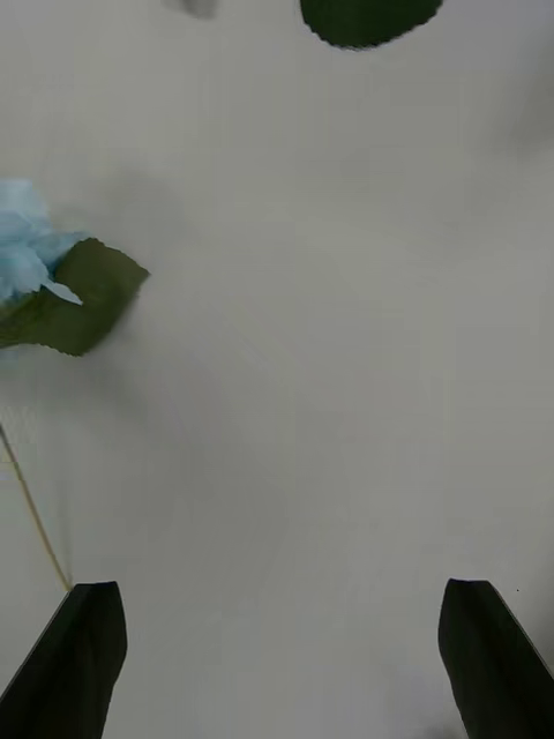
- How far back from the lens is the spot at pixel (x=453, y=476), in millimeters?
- The spot at pixel (x=453, y=476) sits about 225 mm away.
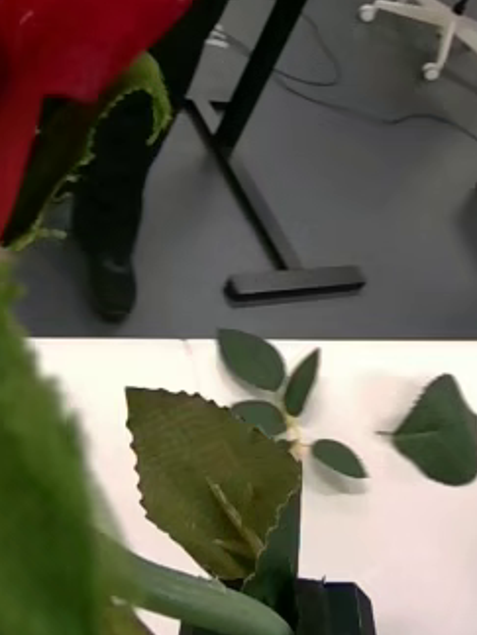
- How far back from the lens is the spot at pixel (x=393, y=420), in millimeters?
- The spot at pixel (x=393, y=420) sits about 651 mm away.
